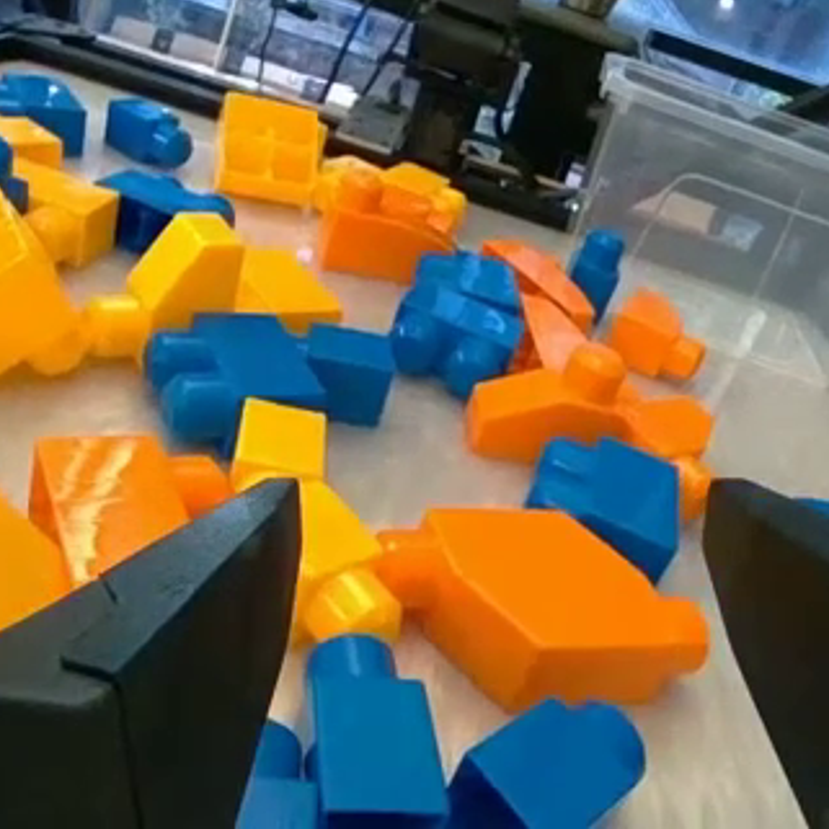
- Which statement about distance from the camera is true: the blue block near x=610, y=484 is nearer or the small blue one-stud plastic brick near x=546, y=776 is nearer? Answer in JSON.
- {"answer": "the small blue one-stud plastic brick is nearer"}
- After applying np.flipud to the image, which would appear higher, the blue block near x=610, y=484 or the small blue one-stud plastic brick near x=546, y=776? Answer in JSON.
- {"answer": "the small blue one-stud plastic brick"}
